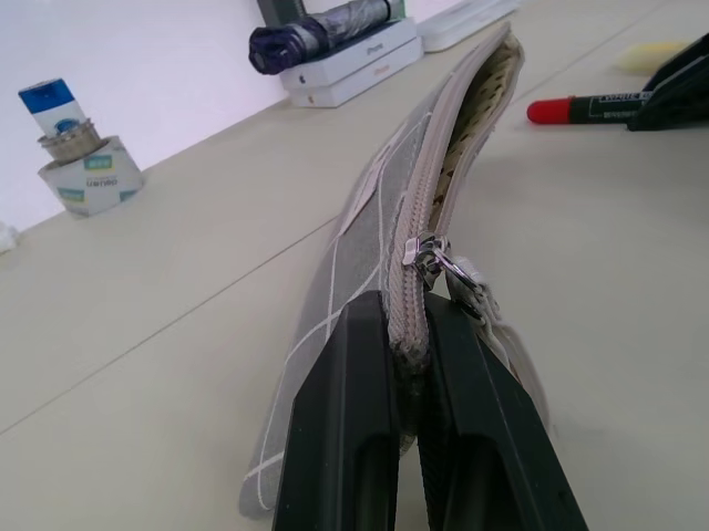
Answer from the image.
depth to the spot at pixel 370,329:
7.2 cm.
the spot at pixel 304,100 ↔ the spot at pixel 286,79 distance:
3.3 cm.
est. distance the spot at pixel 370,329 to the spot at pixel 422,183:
3.8 cm.
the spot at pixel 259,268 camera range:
28.4 cm.
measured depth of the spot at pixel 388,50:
56.6 cm.
